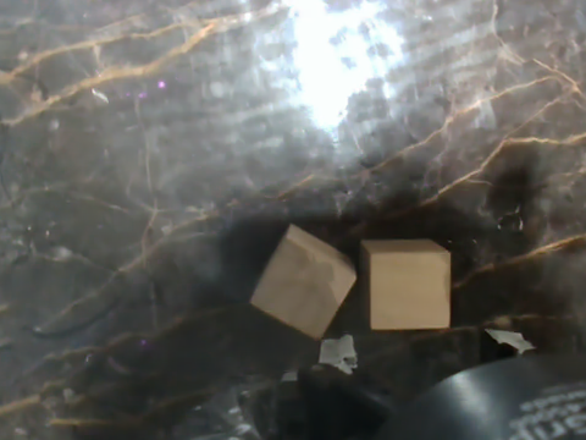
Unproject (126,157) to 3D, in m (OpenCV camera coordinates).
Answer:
(-0.066, -0.025, 0.225)

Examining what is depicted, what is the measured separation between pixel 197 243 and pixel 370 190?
2.95 inches

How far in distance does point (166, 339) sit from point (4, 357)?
0.067 m

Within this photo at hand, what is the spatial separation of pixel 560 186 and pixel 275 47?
13.1cm

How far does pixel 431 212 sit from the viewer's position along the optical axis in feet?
0.748

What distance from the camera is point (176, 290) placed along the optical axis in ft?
0.763

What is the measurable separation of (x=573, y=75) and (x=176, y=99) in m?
0.160

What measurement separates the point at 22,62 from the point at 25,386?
132 millimetres

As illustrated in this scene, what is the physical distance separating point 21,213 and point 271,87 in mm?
112

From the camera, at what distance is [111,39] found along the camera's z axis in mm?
218

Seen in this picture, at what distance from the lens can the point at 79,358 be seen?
23.7 centimetres

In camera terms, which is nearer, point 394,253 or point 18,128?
point 394,253

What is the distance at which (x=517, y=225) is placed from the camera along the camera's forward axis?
0.229 metres

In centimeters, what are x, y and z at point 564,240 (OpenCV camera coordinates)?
(11.5, 0.9, 23.0)

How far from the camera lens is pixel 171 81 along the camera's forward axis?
221 mm

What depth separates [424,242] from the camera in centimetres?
22.1

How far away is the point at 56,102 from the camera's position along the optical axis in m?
0.222

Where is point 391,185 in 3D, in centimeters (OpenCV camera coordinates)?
(4.1, -1.4, 22.6)

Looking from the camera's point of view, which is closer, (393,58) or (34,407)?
(393,58)

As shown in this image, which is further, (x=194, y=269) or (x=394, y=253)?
(x=194, y=269)

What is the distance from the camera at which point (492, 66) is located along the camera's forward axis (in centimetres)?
22.0
